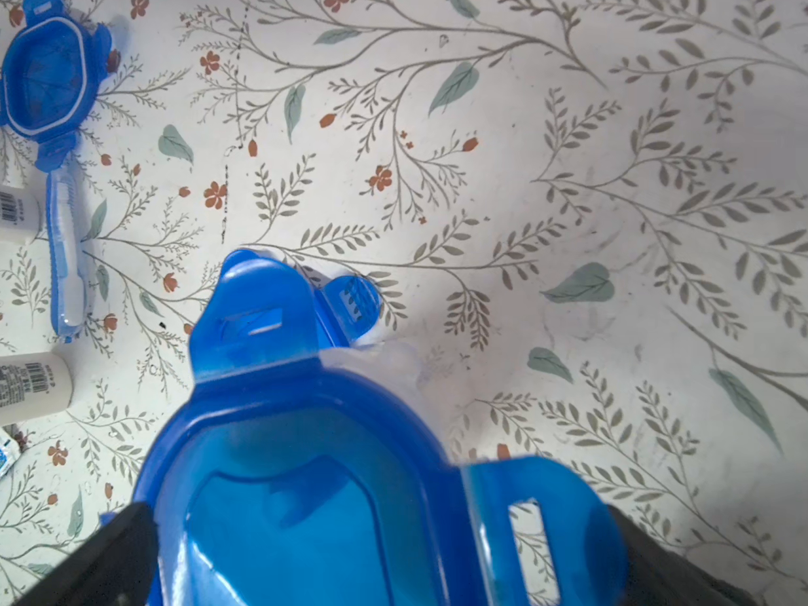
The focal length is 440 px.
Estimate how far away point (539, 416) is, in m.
0.219
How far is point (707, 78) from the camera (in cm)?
20.6
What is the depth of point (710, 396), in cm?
19.9
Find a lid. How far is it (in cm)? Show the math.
Pixel: (339, 566)
Endpoints: (143, 466), (562, 466)
Size in the image = 562 − 143 = 419 px
Physical size ≈ 9.3 cm
Depth = focal length × physical size / size in the image = 440 × 9.3 / 419 = 9.8 cm
